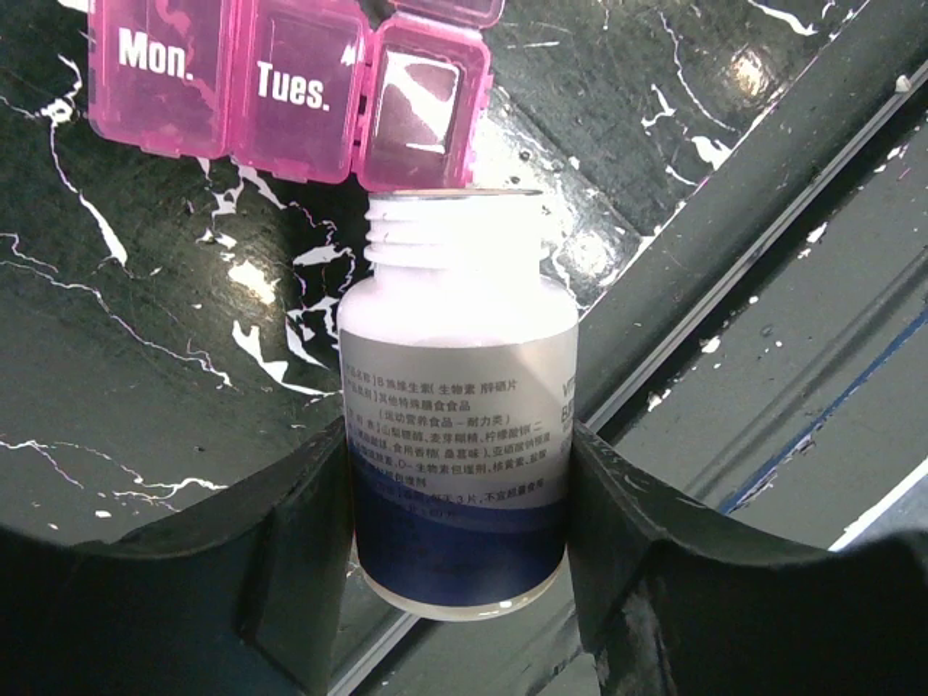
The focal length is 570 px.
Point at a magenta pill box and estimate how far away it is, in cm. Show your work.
Pixel: (284, 86)
Edges: (90, 95), (487, 95)
Size in the image = 487 − 90 = 397 px
True size ≈ 8.8 cm
Depth = focal length × true size ÷ size in the image = 570 × 8.8 ÷ 397 = 12.6 cm
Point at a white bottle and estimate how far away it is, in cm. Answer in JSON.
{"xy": [458, 340], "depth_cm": 9.8}
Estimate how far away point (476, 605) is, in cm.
11.4
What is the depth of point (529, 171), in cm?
16.5
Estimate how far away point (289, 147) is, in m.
0.13
